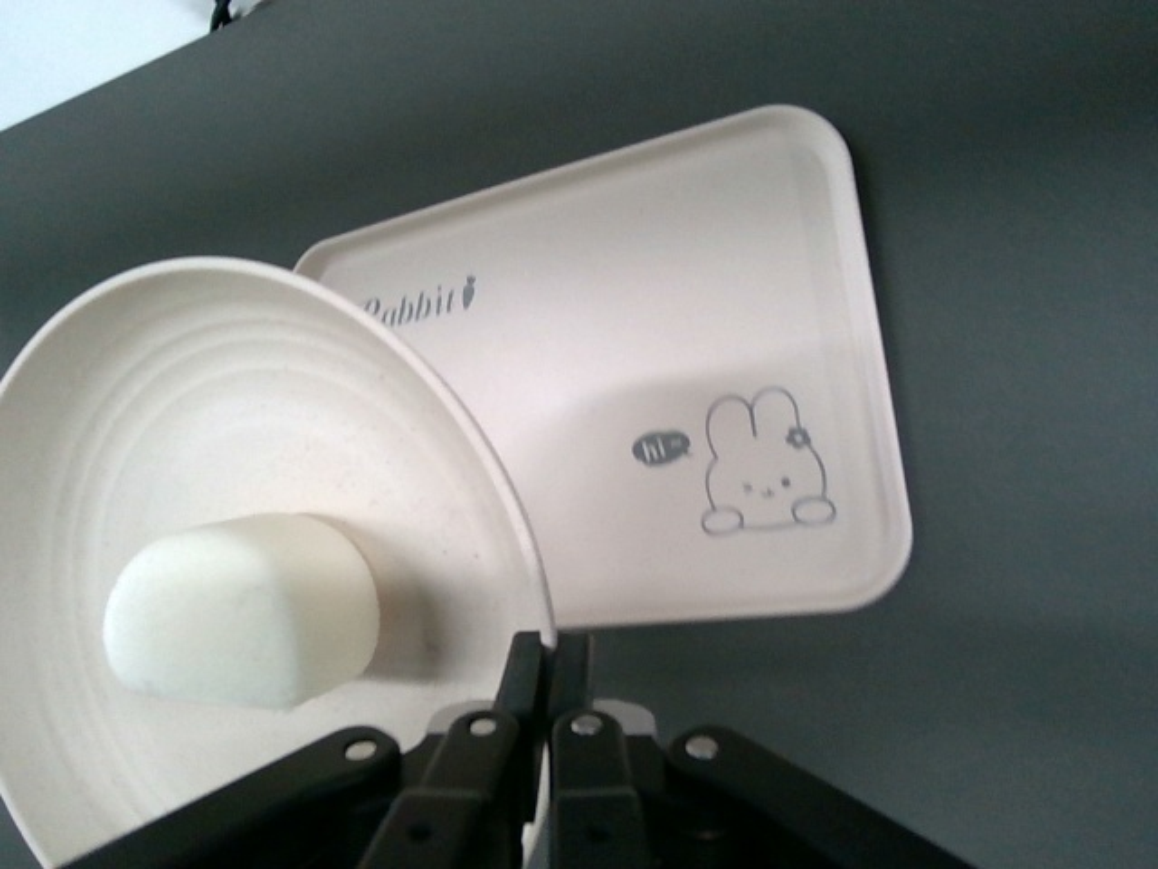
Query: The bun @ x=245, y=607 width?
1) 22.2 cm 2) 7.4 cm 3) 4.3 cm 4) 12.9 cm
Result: 3
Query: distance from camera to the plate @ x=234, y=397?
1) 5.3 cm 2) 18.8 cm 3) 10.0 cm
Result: 2
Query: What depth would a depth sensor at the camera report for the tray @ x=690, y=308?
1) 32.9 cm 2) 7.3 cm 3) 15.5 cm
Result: 1
